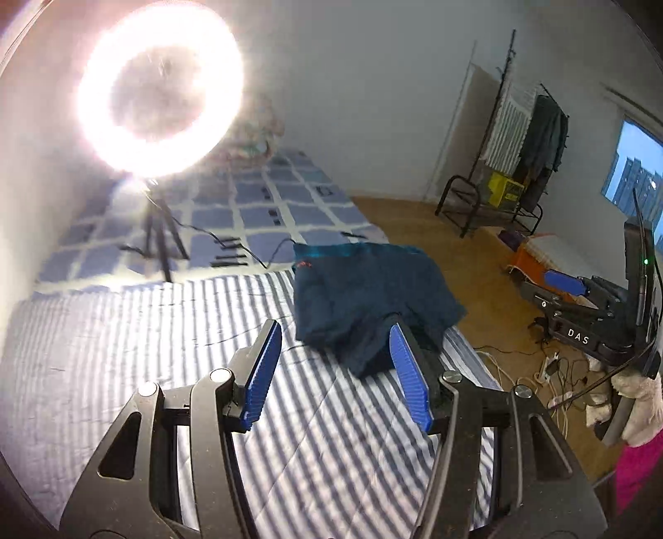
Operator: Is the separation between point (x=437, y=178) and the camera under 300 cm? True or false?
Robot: True
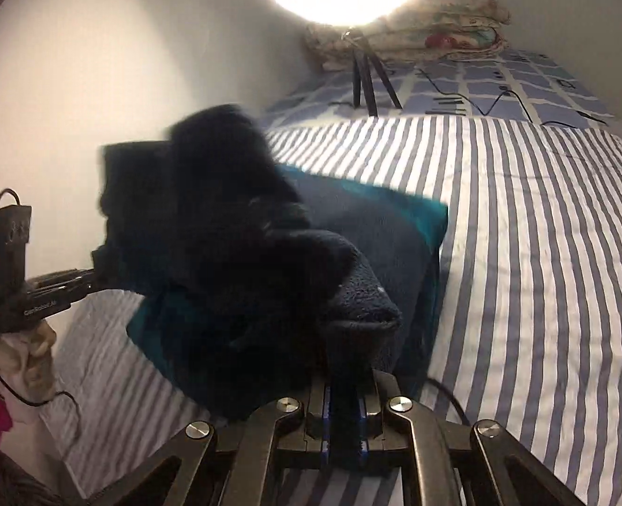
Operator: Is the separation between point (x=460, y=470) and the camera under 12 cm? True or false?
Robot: True
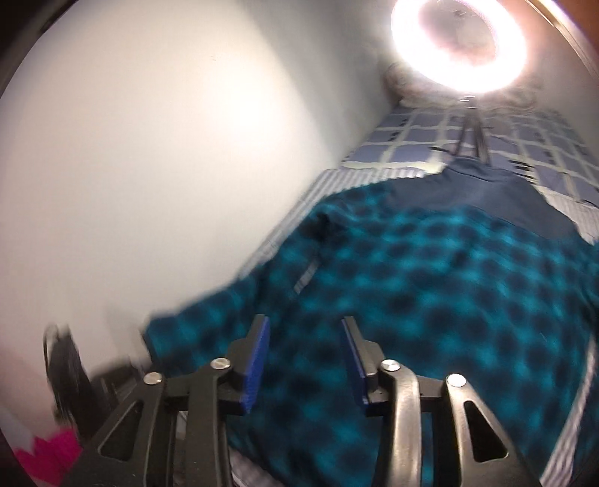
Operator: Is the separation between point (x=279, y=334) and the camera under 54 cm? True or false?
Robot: True
